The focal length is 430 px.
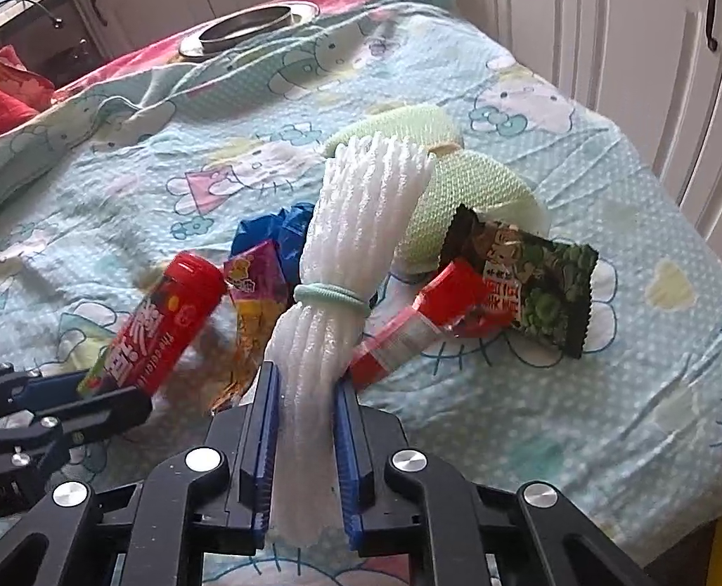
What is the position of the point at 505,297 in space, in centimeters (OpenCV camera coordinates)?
(6.6, 0.3, 18.9)

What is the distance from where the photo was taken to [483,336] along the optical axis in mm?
195

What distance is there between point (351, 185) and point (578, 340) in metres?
0.13

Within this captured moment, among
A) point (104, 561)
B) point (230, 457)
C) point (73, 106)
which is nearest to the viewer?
point (104, 561)

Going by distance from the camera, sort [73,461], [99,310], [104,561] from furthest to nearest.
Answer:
[99,310]
[73,461]
[104,561]

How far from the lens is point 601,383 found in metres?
0.17

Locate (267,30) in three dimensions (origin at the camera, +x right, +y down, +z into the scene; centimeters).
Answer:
(-10.5, -31.8, 44.5)

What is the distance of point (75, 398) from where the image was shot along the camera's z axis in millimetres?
175

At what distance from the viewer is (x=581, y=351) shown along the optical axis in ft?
0.59

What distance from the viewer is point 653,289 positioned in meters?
0.19

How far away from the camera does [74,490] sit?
0.199 feet

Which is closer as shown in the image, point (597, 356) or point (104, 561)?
point (104, 561)

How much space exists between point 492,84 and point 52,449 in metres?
0.37

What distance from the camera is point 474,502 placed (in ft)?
0.24

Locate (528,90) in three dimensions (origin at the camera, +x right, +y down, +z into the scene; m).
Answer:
(0.139, -0.158, 0.302)

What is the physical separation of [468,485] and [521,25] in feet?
4.12

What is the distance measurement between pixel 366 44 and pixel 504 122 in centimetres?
19.0

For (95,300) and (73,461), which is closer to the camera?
(73,461)

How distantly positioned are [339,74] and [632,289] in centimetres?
30.7

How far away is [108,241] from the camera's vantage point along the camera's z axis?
27.2 cm

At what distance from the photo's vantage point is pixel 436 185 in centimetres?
21.0

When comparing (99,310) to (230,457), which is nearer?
(230,457)

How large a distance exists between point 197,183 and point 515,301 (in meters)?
0.23
